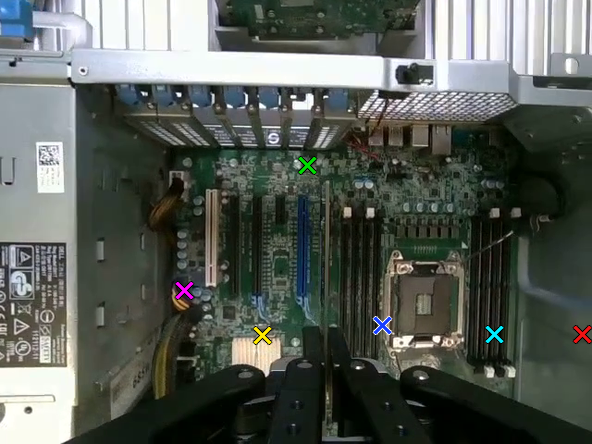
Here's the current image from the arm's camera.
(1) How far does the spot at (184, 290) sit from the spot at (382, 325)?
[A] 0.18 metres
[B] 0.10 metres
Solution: A
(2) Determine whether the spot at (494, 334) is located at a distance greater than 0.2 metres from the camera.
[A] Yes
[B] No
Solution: A
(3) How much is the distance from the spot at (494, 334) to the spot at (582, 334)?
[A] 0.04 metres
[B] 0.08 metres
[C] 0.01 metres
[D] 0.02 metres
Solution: B
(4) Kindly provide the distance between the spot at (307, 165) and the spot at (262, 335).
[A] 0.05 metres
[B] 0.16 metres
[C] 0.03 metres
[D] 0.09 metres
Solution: B
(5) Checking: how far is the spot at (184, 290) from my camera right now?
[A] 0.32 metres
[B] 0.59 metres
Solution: A
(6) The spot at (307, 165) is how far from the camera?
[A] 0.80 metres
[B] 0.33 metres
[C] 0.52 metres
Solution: B
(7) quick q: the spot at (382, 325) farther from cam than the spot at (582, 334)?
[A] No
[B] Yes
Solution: B
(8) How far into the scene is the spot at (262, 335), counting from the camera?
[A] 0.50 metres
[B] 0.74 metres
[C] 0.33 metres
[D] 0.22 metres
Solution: C
